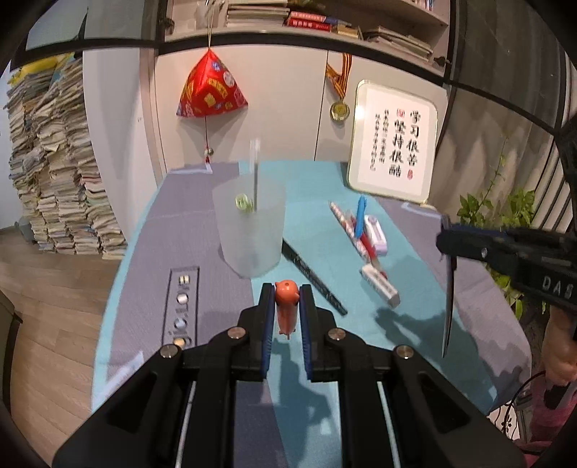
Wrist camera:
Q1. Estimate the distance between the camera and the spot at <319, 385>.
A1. approx. 6.4 inches

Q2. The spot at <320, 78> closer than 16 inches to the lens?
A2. nope

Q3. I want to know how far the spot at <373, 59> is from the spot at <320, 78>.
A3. approx. 8.4 inches

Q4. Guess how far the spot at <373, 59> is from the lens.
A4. approx. 20.2 inches

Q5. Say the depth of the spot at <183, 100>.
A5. approx. 17.7 inches

